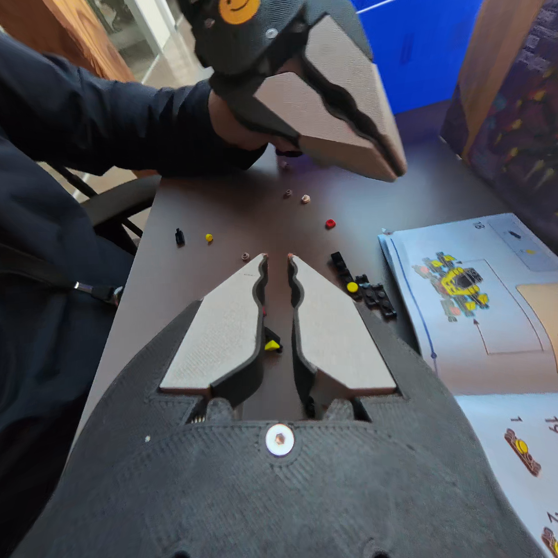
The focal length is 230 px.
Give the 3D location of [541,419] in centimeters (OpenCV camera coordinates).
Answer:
(14.1, 7.5, 12.5)

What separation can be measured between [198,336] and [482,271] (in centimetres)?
18.7

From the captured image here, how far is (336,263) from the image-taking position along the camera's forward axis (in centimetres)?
20.2

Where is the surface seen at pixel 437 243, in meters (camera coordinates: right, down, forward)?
(0.125, -0.028, 0.184)

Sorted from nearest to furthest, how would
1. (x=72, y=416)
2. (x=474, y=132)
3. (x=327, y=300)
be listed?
1. (x=327, y=300)
2. (x=474, y=132)
3. (x=72, y=416)

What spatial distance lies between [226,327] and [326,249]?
0.15m

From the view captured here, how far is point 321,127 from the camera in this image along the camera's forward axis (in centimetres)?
14.0

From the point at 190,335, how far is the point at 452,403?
0.258 feet

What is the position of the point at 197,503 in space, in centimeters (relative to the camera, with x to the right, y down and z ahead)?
(-1.4, 4.0, 4.1)

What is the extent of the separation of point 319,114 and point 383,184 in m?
0.13

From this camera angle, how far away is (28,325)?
22.3 centimetres

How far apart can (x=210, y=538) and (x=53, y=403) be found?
275mm

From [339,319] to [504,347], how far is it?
0.12 meters

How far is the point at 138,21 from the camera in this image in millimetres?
3300

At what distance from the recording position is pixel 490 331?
138 millimetres

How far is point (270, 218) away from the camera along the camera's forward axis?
0.832 ft

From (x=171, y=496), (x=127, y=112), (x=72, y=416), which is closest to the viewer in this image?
(x=171, y=496)

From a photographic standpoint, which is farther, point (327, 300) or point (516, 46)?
point (516, 46)

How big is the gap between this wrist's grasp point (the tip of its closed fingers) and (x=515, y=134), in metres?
0.19

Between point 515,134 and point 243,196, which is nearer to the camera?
point 515,134

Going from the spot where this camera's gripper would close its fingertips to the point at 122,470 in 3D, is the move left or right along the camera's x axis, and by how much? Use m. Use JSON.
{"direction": "left", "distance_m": 0.030}

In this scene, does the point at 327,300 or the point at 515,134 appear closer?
the point at 327,300

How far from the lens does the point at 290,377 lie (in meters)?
0.17

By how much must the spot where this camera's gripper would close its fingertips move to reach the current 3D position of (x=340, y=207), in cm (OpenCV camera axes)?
(6.2, -5.8, 8.3)

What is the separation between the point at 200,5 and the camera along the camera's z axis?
14.6 cm

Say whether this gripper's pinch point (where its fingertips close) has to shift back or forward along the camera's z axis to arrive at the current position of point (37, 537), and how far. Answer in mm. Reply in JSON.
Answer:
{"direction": "back", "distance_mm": 112}

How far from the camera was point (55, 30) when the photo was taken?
634 millimetres
